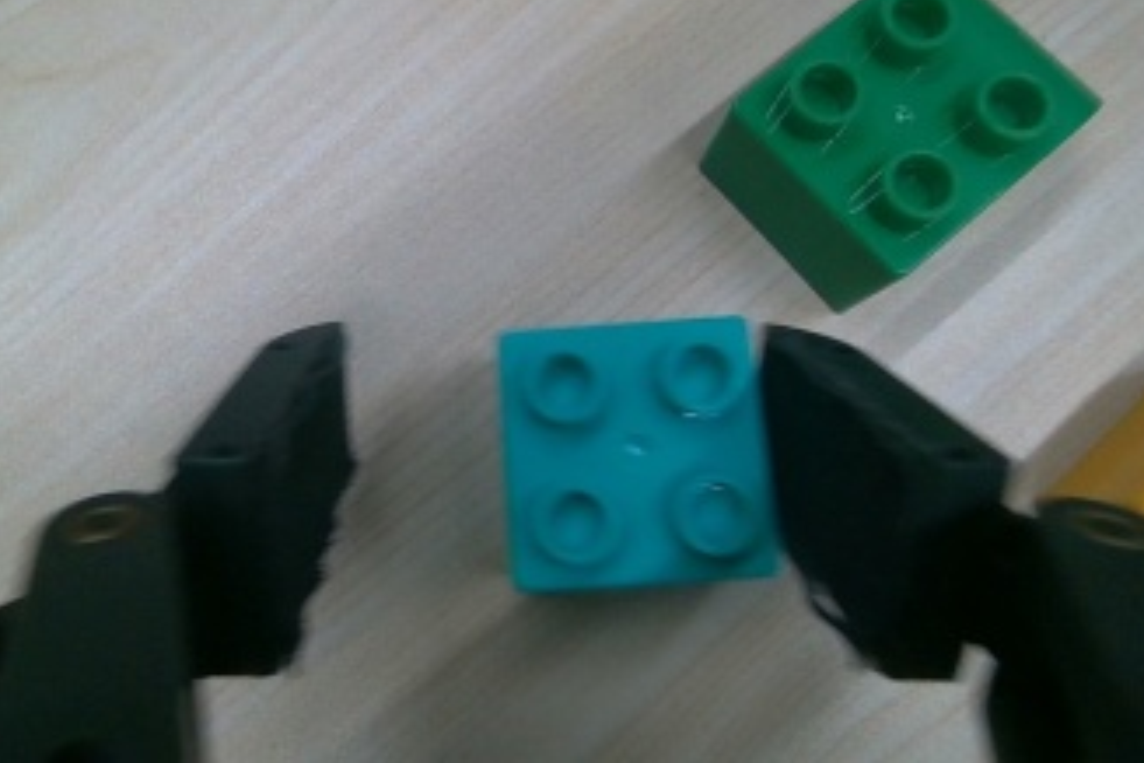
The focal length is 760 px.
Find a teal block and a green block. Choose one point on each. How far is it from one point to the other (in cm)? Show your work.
Teal block: pixel (631, 418), depth ≈ 9.3 cm
Green block: pixel (886, 131), depth ≈ 9.8 cm
Gap across the image ≈ 5.0 cm
Depth gap = 9.8 - 9.3 = 0.5 cm
Straight-line distance = sqrt(gap across the image^2 + depth gap^2) = sqrt(5.0^2 + 0.5^2) = 5.0 cm
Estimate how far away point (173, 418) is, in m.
0.115
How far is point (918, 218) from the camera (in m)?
0.091
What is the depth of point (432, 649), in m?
0.106
